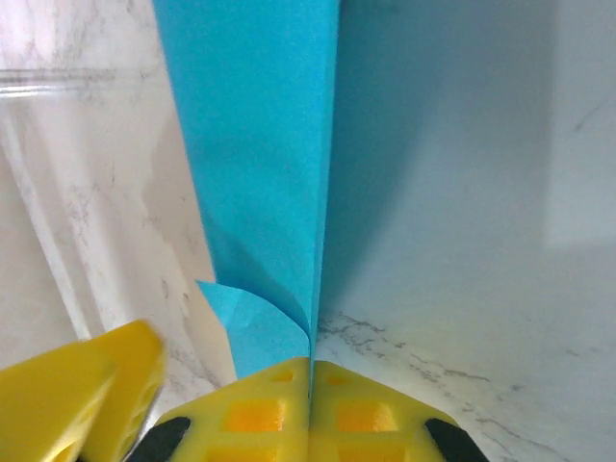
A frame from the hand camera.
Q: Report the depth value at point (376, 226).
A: Approximately 8.7 centimetres.
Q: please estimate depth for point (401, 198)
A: It's about 8.0 centimetres away.
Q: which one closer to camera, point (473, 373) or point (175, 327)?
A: Point (473, 373), by the look of it.
